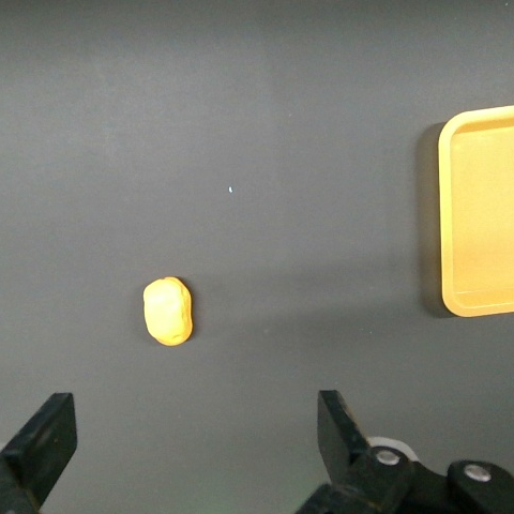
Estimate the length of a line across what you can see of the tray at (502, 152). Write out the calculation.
Physical size ≈ 26.0 cm
Edge pixels: (500, 107), (500, 312)
Size in pixels = 312 − 107 = 205 px
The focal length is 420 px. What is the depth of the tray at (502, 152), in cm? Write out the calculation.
Depth = focal length × physical size / size in pixels = 420 × 26.0 / 205 = 53.3 cm
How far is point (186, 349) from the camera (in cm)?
59.3
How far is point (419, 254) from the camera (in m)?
0.56
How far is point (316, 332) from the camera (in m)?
0.58
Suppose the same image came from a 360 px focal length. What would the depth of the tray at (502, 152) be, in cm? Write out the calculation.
Depth = focal length × physical size / size in pixels = 360 × 26.0 / 205 = 45.7 cm
